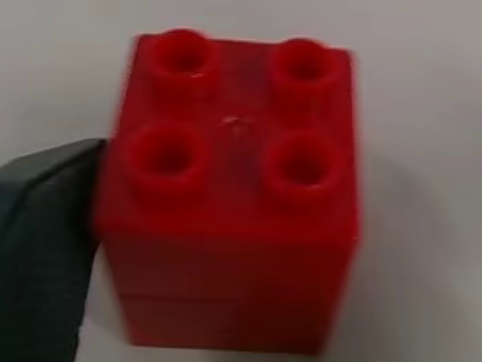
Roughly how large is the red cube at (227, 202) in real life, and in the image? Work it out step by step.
Actual size ≈ 4.7 cm
Endpoints: (219, 349), (236, 43)
Apparent size = √((236 − 219)² + (349 − 43)²) = 306 px
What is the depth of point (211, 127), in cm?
8.7
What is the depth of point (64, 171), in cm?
8.2
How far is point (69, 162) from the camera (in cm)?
8.4
